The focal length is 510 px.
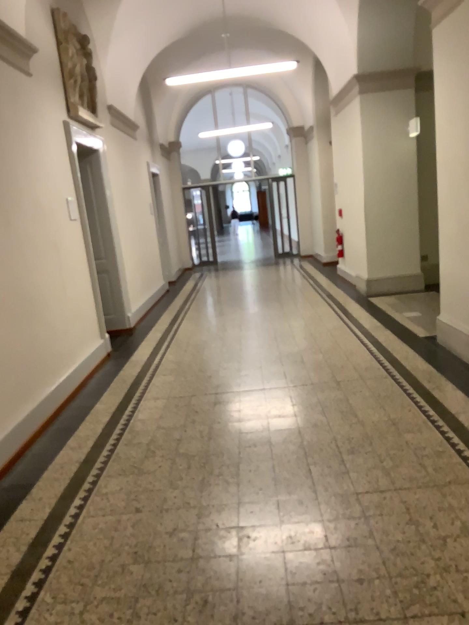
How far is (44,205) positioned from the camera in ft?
14.5

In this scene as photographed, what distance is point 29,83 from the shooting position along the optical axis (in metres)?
4.24

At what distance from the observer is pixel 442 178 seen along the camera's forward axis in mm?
4379

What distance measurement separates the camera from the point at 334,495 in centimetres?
260

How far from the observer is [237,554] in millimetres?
2240

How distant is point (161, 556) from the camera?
227cm

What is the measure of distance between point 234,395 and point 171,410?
1.72 ft

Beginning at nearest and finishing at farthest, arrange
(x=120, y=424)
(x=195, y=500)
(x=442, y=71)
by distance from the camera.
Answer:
1. (x=195, y=500)
2. (x=120, y=424)
3. (x=442, y=71)

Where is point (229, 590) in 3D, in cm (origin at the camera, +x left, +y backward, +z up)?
(2, -203, -111)

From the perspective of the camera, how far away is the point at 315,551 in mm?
2203

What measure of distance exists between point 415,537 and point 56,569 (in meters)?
1.58

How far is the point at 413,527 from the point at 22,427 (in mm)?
2582

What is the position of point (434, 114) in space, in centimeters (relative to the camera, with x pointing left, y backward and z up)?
(-172, -443, 169)

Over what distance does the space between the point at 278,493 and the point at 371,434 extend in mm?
839

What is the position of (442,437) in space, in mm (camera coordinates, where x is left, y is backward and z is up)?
(-1240, -3076, -758)

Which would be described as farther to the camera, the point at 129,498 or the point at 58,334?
the point at 58,334

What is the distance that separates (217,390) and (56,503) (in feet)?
5.66

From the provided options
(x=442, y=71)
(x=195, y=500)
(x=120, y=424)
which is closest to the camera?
(x=195, y=500)

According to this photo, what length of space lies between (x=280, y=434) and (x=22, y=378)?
1.90 metres

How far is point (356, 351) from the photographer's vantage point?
4.86 meters

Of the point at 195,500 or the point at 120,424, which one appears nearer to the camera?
the point at 195,500

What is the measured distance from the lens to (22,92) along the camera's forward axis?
409 cm
